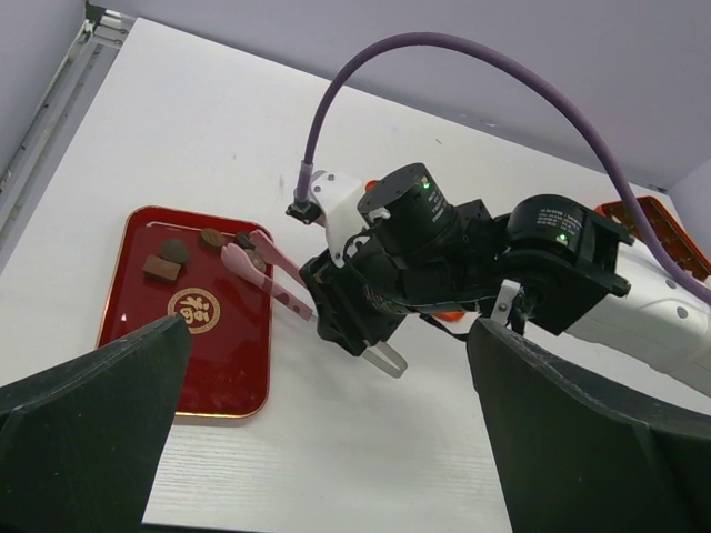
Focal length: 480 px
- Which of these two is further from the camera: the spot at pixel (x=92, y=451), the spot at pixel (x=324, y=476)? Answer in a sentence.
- Out of the spot at pixel (x=92, y=451) and the spot at pixel (x=324, y=476), the one further from the camera is the spot at pixel (x=324, y=476).
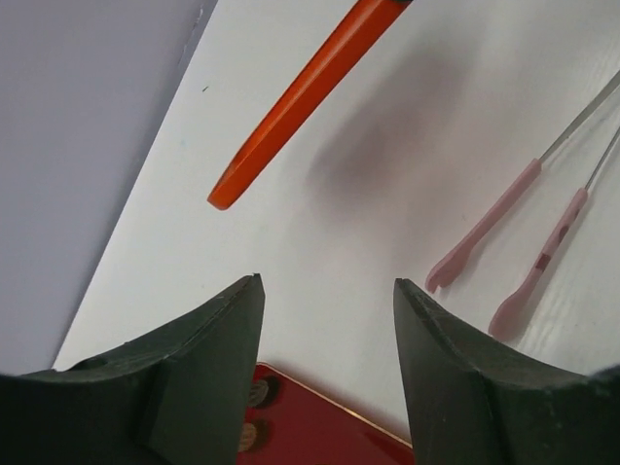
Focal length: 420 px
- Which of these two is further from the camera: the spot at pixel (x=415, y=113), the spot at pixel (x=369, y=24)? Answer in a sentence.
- Out of the spot at pixel (x=415, y=113) and the spot at pixel (x=369, y=24), the one further from the camera is the spot at pixel (x=415, y=113).
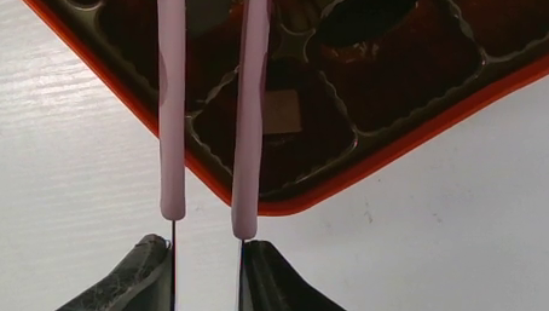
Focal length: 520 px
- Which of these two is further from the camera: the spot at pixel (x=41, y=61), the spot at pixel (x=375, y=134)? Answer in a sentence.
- Out of the spot at pixel (x=41, y=61) and the spot at pixel (x=375, y=134), the one further from the camera is the spot at pixel (x=41, y=61).
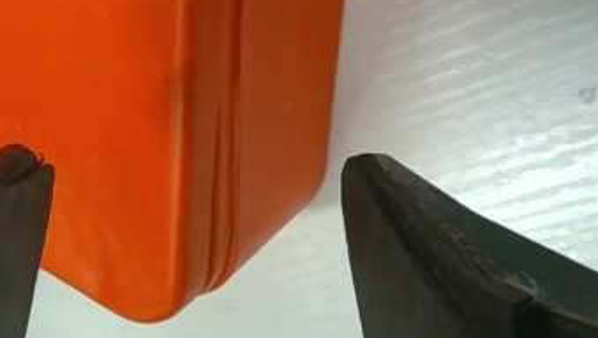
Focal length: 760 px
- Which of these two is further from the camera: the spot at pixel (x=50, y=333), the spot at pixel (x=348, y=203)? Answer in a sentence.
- Out of the spot at pixel (x=50, y=333) and the spot at pixel (x=348, y=203), the one further from the camera is the spot at pixel (x=50, y=333).
